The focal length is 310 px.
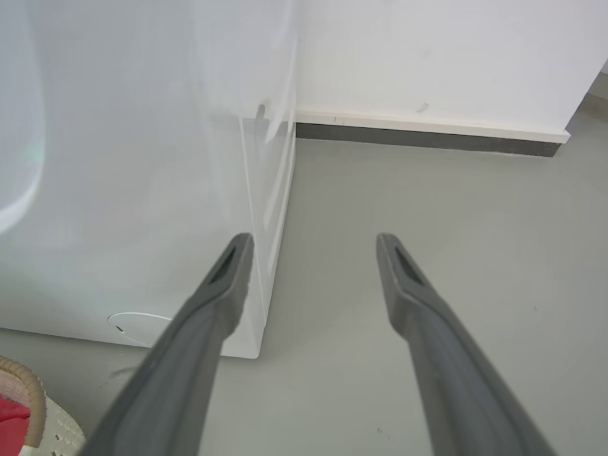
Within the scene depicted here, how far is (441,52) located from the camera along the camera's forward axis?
640 mm

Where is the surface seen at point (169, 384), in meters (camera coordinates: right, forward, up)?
(-0.027, 0.062, -0.031)

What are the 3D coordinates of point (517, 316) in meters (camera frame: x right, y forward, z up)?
(0.348, 0.496, -0.145)

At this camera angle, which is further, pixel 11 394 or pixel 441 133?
pixel 441 133

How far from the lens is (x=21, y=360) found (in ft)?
1.39

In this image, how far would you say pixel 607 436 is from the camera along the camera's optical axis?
0.38 metres

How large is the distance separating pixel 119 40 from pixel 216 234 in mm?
128

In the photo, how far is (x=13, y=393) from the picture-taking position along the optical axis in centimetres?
32.4

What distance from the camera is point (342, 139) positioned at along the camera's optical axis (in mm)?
829

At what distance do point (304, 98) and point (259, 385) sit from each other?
63.6 centimetres

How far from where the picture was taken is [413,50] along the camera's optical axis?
0.65 m

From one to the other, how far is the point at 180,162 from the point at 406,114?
0.70 meters

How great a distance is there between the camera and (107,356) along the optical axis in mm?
433

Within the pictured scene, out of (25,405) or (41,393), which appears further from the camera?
(25,405)

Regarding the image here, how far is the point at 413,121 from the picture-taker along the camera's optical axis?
2.454 ft

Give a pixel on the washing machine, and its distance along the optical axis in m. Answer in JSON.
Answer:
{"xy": [95, 190], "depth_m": 0.200}

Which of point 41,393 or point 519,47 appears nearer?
point 41,393

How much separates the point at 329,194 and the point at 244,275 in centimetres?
60.0

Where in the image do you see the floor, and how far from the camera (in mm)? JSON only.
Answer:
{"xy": [508, 221], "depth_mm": 640}
